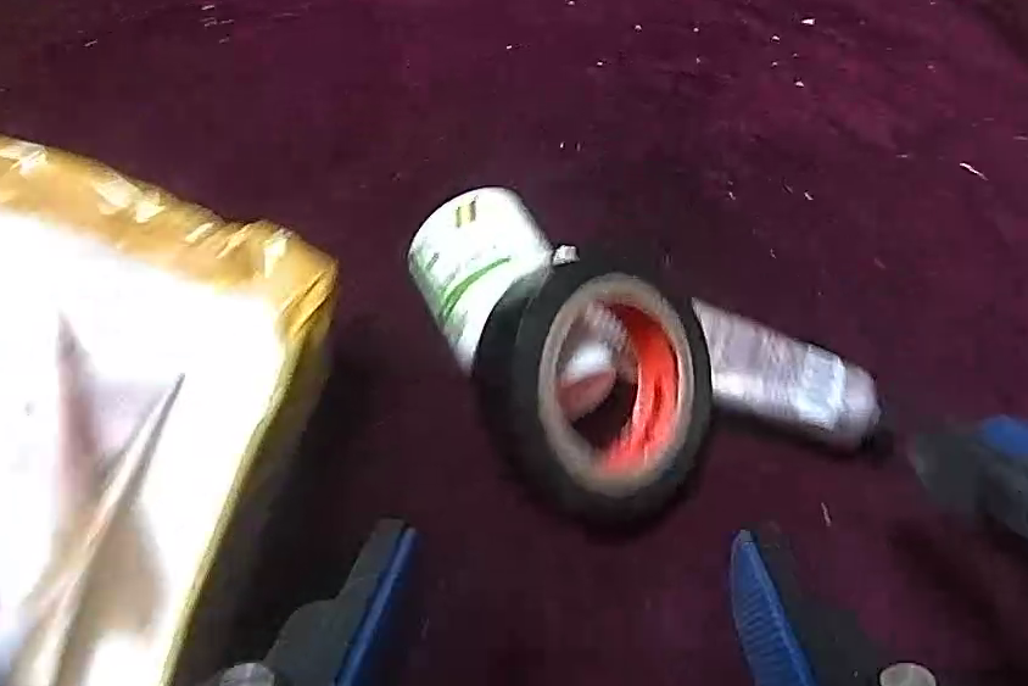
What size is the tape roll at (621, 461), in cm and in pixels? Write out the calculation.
Actual span ≈ 5.8 cm
Edge pixels: (541, 497), (650, 278)
Span in pixels = √((650 − 541)² + (497 − 278)²) = 245 px
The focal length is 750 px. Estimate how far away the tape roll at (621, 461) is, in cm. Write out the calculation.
Distance from the camera = focal length × actual span ÷ span in pixels = 750 × 5.8 ÷ 245 = 17.8 cm
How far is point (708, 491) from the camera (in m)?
0.195
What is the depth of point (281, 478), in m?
0.164
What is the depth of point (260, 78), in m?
0.251
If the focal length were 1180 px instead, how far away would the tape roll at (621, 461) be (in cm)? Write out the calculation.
Distance from the camera = focal length × actual span ÷ span in pixels = 1180 × 5.8 ÷ 245 = 27.9 cm
